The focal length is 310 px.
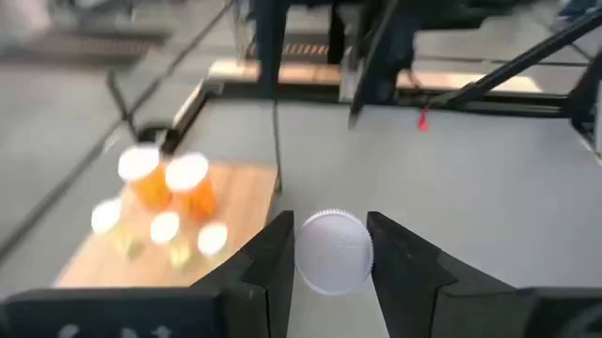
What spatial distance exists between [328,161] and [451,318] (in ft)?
1.49

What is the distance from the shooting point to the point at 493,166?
1.624 feet

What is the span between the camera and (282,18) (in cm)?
16.2

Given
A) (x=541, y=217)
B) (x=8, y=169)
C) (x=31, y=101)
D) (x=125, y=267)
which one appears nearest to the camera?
(x=125, y=267)

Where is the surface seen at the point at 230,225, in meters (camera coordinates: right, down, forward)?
(-0.087, 0.064, 0.362)

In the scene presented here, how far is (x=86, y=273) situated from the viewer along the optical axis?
0.32 m

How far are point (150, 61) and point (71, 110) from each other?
2.433 feet

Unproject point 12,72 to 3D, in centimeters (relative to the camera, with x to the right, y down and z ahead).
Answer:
(-234.2, -80.3, 242.7)

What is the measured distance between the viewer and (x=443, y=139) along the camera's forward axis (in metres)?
0.55

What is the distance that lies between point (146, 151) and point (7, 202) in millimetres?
1749

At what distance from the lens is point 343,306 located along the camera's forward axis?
33.7cm

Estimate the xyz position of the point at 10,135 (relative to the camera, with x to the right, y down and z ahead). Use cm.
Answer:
(-182.6, -22.9, 187.8)

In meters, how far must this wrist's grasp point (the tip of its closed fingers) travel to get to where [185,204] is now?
0.28

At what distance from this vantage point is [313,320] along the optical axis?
32.7cm

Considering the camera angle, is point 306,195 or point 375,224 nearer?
point 375,224

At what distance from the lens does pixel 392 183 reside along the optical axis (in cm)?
47.0

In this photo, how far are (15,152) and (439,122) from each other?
2.29 meters

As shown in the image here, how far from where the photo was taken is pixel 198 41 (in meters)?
2.77

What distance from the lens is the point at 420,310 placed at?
6.6 centimetres

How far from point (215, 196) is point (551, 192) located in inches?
19.28

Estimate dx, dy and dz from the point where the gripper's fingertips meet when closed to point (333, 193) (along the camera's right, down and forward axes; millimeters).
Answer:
(34, 13, 348)

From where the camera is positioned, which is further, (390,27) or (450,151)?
(450,151)

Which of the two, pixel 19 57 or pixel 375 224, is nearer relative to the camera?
pixel 375 224

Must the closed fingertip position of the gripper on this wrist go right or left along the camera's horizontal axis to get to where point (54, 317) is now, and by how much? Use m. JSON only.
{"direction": "left", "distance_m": 0.040}

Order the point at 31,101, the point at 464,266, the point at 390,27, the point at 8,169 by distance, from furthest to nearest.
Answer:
the point at 31,101
the point at 8,169
the point at 390,27
the point at 464,266

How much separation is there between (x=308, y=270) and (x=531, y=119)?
0.67 meters

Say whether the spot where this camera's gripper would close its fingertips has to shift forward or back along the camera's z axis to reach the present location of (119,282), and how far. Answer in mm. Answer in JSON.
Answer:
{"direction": "forward", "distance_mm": 204}
